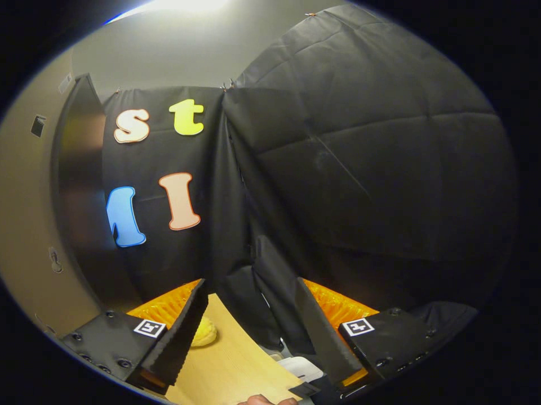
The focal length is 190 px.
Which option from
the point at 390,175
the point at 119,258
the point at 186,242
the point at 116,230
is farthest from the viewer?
the point at 186,242

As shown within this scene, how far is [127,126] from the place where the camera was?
0.564m

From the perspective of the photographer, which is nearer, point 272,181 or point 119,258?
point 119,258

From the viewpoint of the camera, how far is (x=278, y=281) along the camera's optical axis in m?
0.768

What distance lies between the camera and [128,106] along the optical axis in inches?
21.67

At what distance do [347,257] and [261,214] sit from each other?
1.485 ft

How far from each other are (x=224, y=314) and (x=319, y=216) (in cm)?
55.9

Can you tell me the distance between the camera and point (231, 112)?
859mm

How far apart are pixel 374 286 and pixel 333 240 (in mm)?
205

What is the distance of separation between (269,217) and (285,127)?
0.417 m

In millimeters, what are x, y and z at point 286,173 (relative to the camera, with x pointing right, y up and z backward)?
(57, 113, -613)

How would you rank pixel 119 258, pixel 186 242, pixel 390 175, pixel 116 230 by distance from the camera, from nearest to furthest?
pixel 390 175
pixel 119 258
pixel 116 230
pixel 186 242

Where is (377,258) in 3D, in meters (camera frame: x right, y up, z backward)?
(0.281, -0.159, -0.388)

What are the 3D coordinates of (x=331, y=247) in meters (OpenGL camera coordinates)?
(0.190, -0.153, -0.516)

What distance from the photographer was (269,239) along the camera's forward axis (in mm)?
834

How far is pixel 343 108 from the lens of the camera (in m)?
0.385

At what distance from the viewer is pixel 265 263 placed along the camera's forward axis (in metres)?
0.824

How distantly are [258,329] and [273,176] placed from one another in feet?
3.217

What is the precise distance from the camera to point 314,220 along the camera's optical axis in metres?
0.553

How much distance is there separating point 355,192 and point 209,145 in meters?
0.780

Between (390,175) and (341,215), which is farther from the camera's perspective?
(341,215)

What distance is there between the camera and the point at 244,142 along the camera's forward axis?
0.797 meters

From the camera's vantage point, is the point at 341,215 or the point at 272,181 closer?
the point at 341,215
